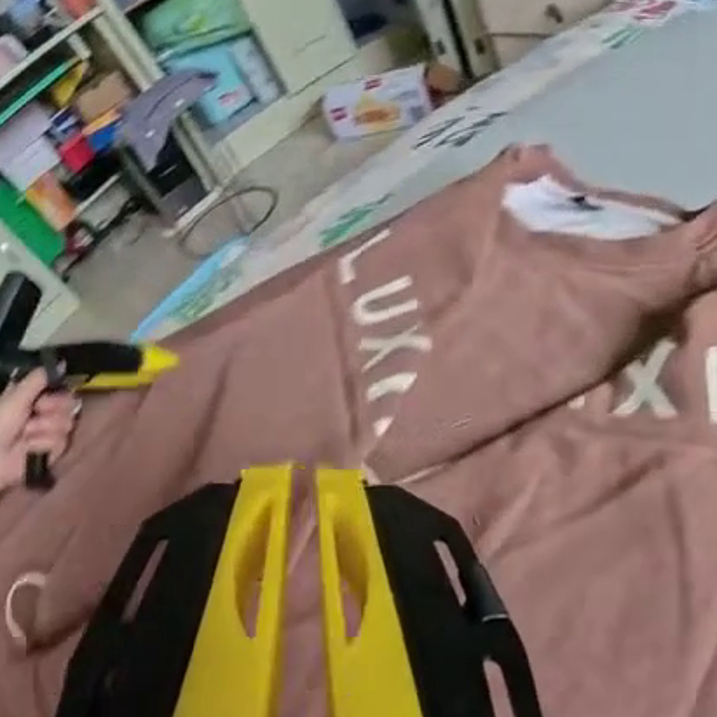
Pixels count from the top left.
Q: How far does the camera sit from the point at (454, 384)? Use a full sentence.
A: The distance from the camera to the point at (454, 384) is 14.5 inches.
Q: how far away is the point at (421, 246) from the camera in this shot
Tell me briefly.
A: The point at (421, 246) is at a depth of 19.6 inches.
Q: If I'm looking through this camera, how far away is the point at (187, 229)? Use a full sentence.
A: From the viewpoint of this photo, the point at (187, 229) is 84.8 inches away.
Q: Can you tell me whether the point at (627, 288) or the point at (437, 229) is closer to the camera? Use a full sentence.
A: Looking at the point at (627, 288) and the point at (437, 229), what sits nearer the lens is the point at (627, 288).
Q: The point at (335, 361) — depth? Use a full sentence.
A: The camera's distance to the point at (335, 361) comes out to 16.9 inches.
